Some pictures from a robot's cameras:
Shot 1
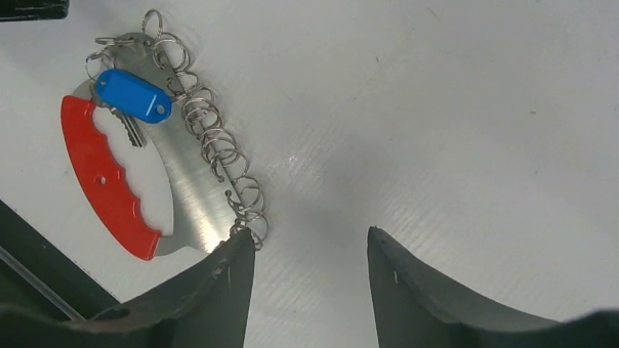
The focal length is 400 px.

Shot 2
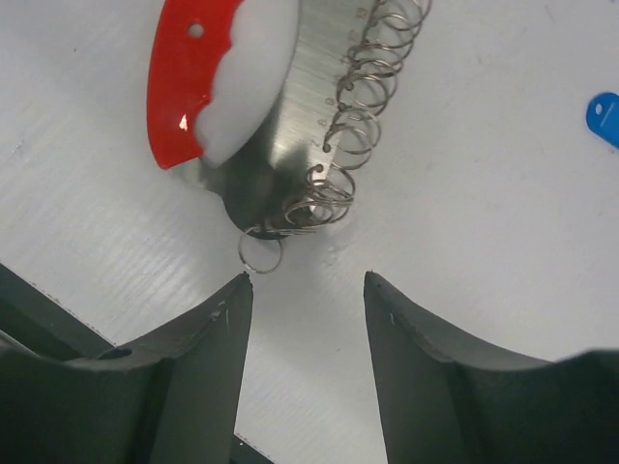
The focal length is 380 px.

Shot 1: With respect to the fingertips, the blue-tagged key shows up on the left side of the frame.
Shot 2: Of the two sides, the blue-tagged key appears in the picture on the right.
